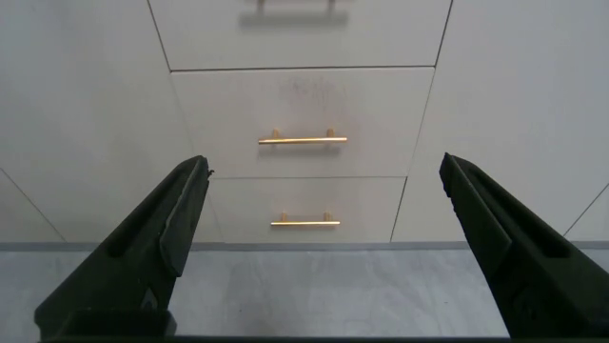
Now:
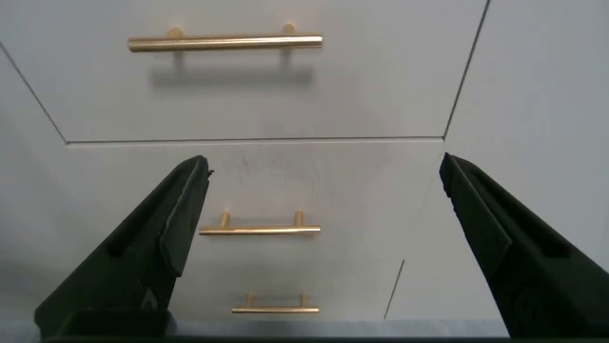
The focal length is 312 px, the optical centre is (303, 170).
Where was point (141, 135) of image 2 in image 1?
[227, 64]
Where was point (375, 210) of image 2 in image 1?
[385, 129]
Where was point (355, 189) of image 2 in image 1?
[371, 109]
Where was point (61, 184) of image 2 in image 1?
[163, 104]
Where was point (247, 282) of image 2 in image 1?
[284, 200]
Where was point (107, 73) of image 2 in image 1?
[214, 16]
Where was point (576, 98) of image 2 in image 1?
[522, 35]
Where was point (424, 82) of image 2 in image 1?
[419, 23]
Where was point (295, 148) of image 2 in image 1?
[331, 74]
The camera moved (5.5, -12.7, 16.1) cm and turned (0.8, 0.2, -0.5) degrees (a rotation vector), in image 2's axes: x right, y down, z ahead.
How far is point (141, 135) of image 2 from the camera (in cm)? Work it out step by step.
Same point in image 1: (227, 64)
Lens distortion: small
With the camera's turn undone = (227, 64) rotated by (-0.8, -0.2, 0.5) degrees = (227, 68)
Disparity in x = 227 − 141 = 86 px
Pixels from centre = 227 − 303 = -76 px
Depth = (focal length × move right − pixels from centre × move ahead) ÷ disparity = (312 × 5.5 − (-76) × 16.1) ÷ 86 = (1716 − (-1223.6)) ÷ 86 = 2939.6 ÷ 86 = 34.2 cm
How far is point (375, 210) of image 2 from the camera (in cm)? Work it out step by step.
Same point in image 1: (385, 129)
Lens distortion: small
With the camera's turn undone = (385, 129) rotated by (-0.8, -0.2, 0.5) degrees = (384, 134)
Disparity in y = 134 − 210 = -76 px
Pixels from centre = 134 − 170 = -36 px
Depth = (focal length × move down − pixels from centre × move ahead) ÷ disparity = (312 × (-12.7) − (-36) × 16.1) ÷ (-76) = (-3962.4 − (-579.6)) ÷ (-76) = -3382.8 ÷ (-76) = 44.5 cm
